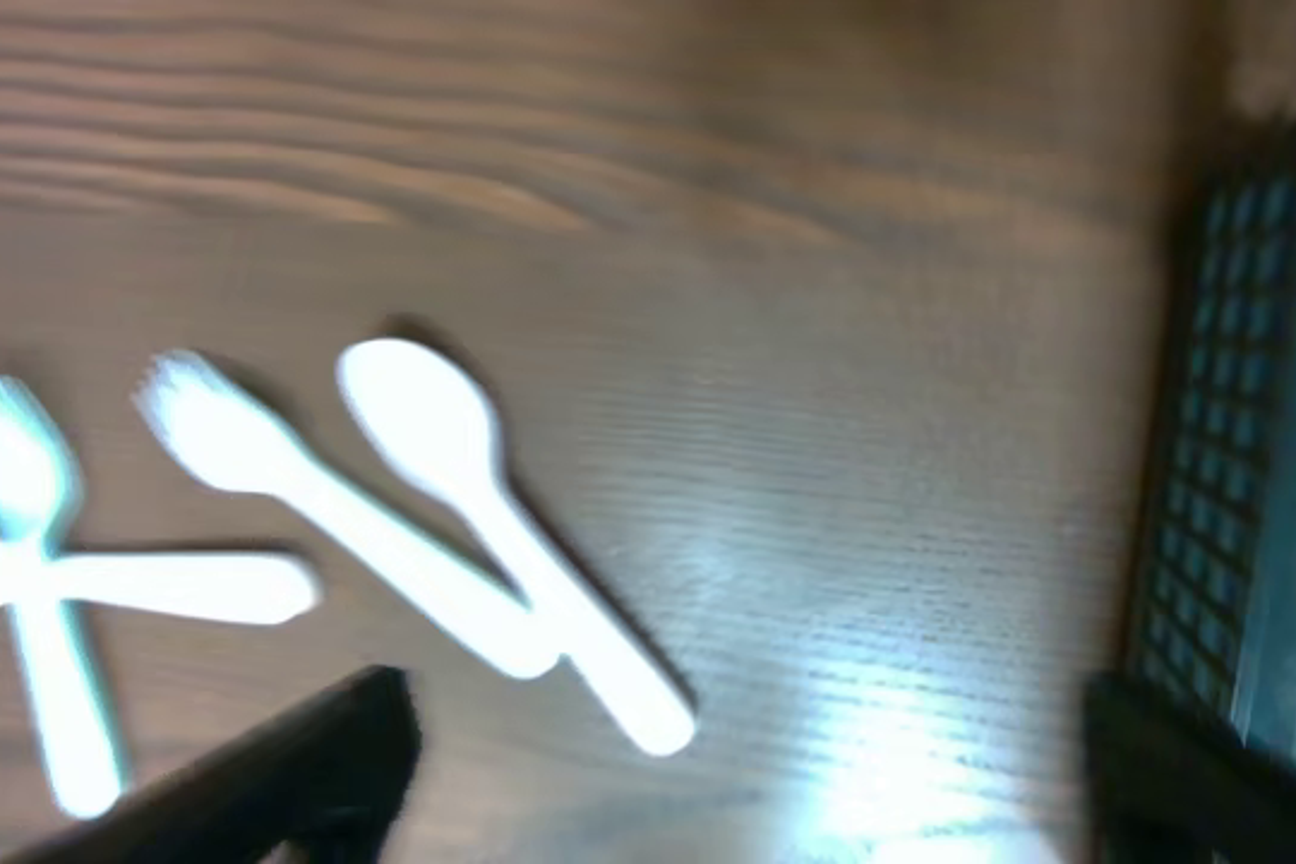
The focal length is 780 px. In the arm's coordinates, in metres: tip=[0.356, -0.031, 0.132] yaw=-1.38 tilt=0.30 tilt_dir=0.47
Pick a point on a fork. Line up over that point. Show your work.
Fork: pixel (229, 440)
Going straight down, the gripper lands at: (774, 461)
Gap right in the picture ≈ -0.179 m
Gap up in the picture ≈ 0.002 m
Picture right, in the arm's axes = (cos(yaw), sin(yaw)) = (cos(-1.38), sin(-1.38)) = (0.190, -0.982)
Picture up, in the arm's axes = (-sin(yaw), cos(yaw)) = (0.982, 0.190)
Move = gap right × picture right + gap up × picture up = -0.179 × (0.190, -0.982) + 0.002 × (0.982, 0.190) = (-0.032, 0.176) m
Target = tip + move = (0.356, -0.031) + (-0.032, 0.176) = (0.324, 0.145) m
Length of the move = √((-0.032)² + 0.176²) = 0.179 m
Lined up before moving (within 0.02 m)? 0.179 ≥ 0.02, so no
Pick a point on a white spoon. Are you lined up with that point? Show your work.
White spoon: pixel (426, 416)
Going straight down, the gripper lands at: (774, 461)
Gap right in the picture ≈ -0.110 m
Gap up in the picture ≈ 0.012 m
Picture right, in the arm's axes = (cos(yaw), sin(yaw)) = (cos(-1.38), sin(-1.38)) = (0.190, -0.982)
Picture up, in the arm's axes = (-sin(yaw), cos(yaw)) = (0.982, 0.190)
Move = gap right × picture right + gap up × picture up = -0.110 × (0.190, -0.982) + 0.012 × (0.982, 0.190) = (-0.009, 0.110) m
Target = tip + move = (0.356, -0.031) + (-0.009, 0.110) = (0.347, 0.079) m
Length of the move = √((-0.009)² + 0.110²) = 0.110 m
Lined up (within 0.02 m)? 0.110 ≥ 0.02, so no
